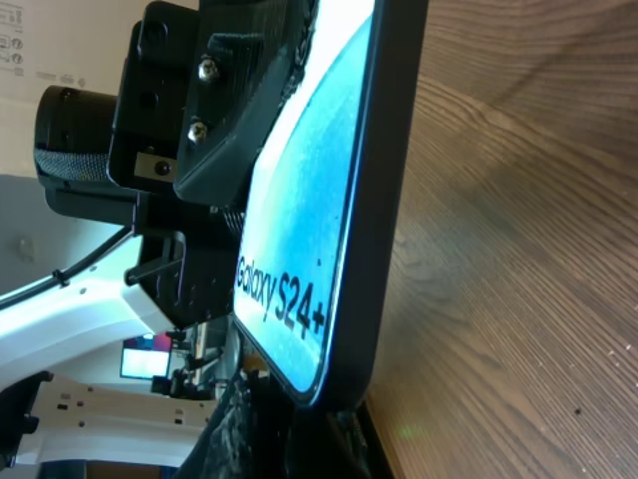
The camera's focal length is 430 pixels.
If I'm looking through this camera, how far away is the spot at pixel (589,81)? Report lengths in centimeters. Approximately 29.4 cm.
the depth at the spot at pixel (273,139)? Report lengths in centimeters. Approximately 10.8 cm.
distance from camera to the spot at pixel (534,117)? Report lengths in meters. Approximately 0.334 m.
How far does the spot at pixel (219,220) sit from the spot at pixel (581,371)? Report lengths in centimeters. Approximately 24.2 cm.
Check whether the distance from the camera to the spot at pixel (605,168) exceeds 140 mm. Yes.
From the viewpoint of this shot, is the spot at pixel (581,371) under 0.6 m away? Yes.
